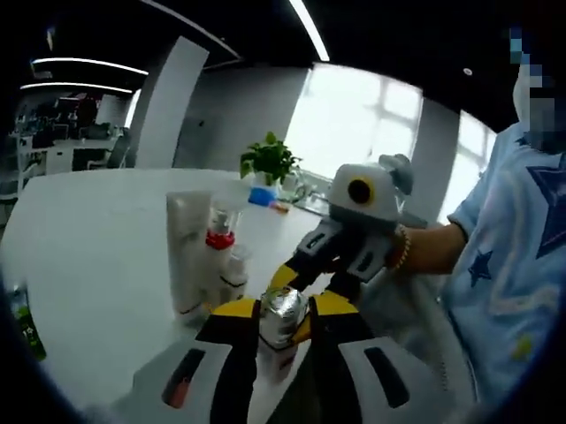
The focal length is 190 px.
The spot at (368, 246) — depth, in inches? Looks like 6.3 in.
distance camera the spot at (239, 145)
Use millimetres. Somewhere near 2810 mm.
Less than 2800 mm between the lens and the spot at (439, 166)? yes
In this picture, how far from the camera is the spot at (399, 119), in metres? The depth is 1.926 m.
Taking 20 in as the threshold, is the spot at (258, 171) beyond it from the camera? yes
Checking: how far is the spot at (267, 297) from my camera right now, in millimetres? The depth is 118 mm.
